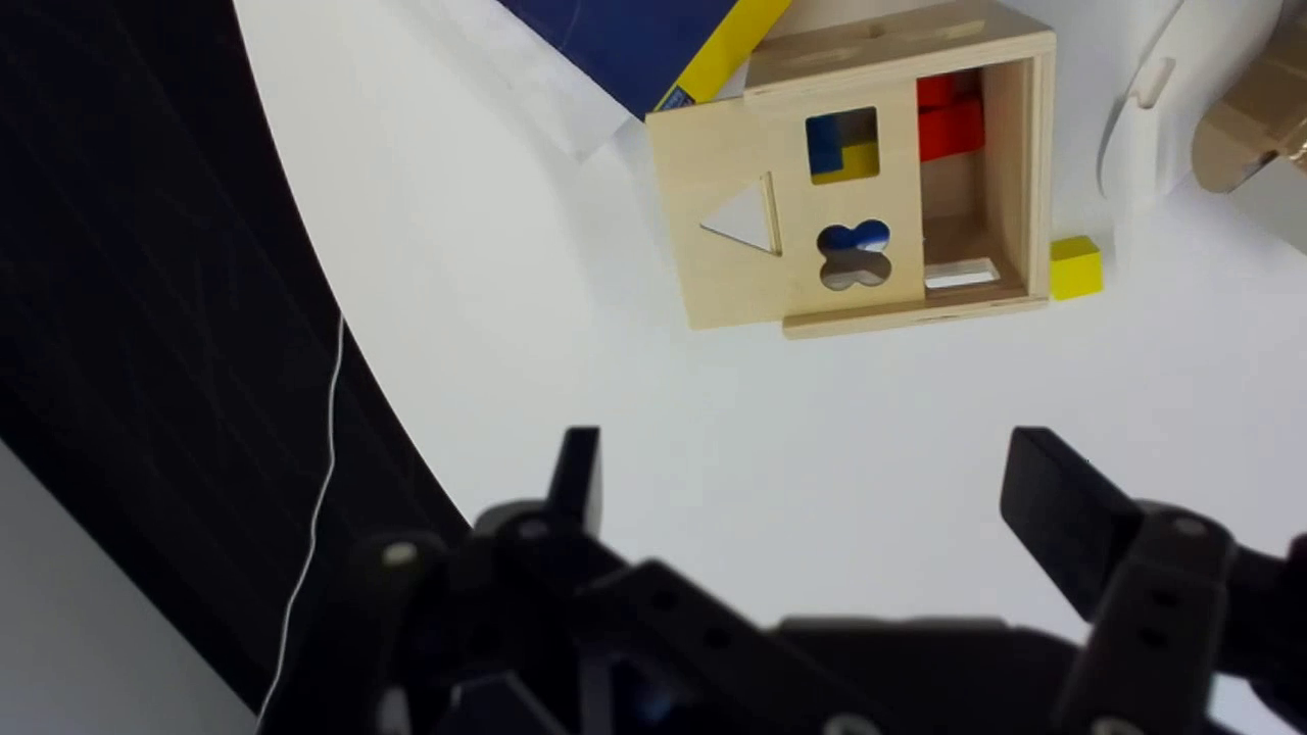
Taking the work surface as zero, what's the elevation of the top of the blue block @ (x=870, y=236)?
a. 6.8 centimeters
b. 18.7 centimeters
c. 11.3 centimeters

c.

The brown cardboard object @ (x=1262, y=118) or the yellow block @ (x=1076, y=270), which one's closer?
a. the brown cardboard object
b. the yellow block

a.

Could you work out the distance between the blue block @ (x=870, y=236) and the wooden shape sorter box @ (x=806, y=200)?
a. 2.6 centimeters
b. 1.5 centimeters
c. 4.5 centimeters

c.

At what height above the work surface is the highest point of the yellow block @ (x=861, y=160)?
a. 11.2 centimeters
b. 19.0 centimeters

a.

